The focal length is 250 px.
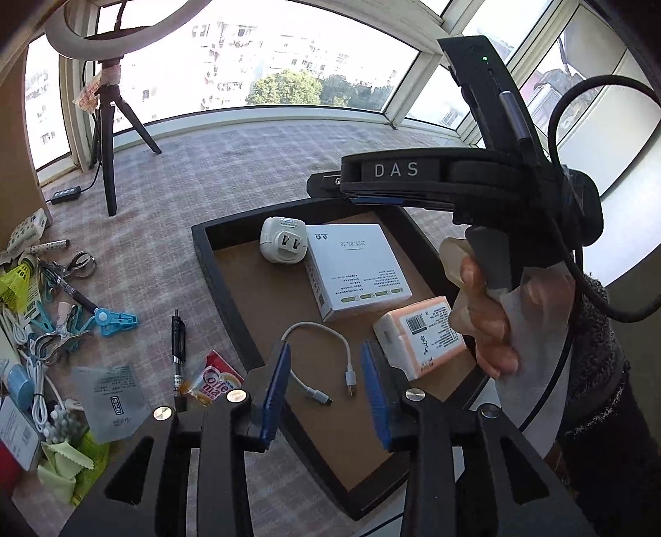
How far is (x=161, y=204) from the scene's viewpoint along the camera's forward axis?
0.302m

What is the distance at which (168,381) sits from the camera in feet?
0.682

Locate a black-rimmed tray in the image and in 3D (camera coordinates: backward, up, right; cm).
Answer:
(207,256), at (-24.0, 2.4, -12.3)

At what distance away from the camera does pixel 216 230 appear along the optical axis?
0.272m

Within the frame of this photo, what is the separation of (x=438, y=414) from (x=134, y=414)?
0.848ft

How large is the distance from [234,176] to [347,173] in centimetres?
33.4

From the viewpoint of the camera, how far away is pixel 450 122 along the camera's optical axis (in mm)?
1018

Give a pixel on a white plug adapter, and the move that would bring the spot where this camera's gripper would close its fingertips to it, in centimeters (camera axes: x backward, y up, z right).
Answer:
(284, 244), offset (-14.7, 7.4, -4.7)

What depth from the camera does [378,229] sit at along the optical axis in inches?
14.42

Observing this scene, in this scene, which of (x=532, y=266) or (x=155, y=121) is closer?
(x=532, y=266)

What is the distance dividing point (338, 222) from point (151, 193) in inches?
11.96

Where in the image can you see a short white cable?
[350,378]

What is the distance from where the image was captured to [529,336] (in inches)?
3.93

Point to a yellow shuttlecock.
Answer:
(17,281)

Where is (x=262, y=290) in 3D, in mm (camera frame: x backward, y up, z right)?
(-296, -12, -77)

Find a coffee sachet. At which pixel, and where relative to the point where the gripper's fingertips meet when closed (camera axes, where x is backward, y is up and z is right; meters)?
[215,376], offset (-0.097, -0.063, -0.113)

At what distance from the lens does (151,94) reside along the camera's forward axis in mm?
299

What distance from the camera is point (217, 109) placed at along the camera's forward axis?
42.9 centimetres

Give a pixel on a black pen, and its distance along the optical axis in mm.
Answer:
(178, 343), 223 mm

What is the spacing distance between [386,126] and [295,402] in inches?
33.72

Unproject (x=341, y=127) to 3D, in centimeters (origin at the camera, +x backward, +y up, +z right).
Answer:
(-60.2, 41.4, 4.0)

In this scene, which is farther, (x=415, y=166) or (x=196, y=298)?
(x=196, y=298)

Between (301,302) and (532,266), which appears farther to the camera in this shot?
(301,302)
